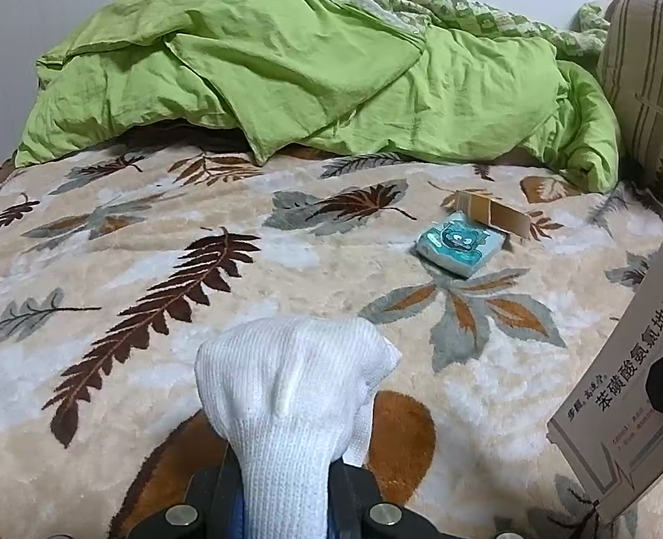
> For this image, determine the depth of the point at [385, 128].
around 61.2 cm
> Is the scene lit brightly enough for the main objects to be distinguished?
Yes, the scene is lit well enough for the main objects to be clearly distinguished.
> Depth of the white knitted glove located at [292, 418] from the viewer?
around 8.7 cm
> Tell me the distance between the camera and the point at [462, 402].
around 21.0 cm
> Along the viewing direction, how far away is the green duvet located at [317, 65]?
around 53.4 cm
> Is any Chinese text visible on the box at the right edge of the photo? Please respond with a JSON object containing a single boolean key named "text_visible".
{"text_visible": true}
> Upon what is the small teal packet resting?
The small teal packet is resting on a blanket with a leaf pattern.
